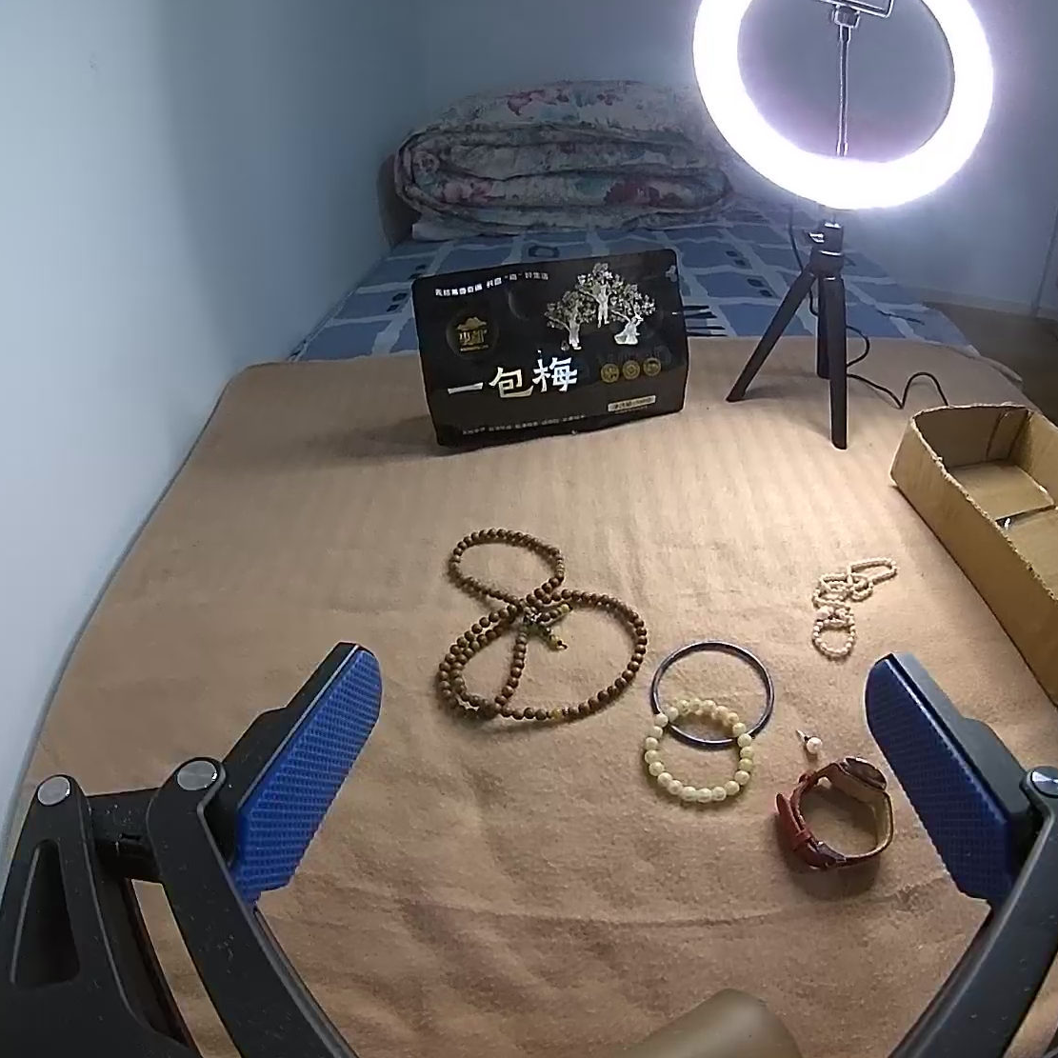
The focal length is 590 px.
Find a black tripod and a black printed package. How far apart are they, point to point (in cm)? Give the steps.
Black tripod: pixel (824, 269), depth: about 48.6 cm
Black printed package: pixel (538, 347), depth: about 49.3 cm
Offset across the image: about 26.7 cm
Depth offset = 49.3 - 48.6 = 0.7 cm
Distance = sqrt(offset across the image^2 + depth offset^2) = sqrt(26.7^2 + 0.7^2) = 26.7 cm
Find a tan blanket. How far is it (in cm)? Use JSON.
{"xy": [496, 909], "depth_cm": 22.2}
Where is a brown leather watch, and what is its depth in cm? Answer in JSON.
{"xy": [850, 776], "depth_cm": 25.9}
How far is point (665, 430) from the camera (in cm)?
53.7
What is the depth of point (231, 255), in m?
0.568
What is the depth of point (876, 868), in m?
0.230
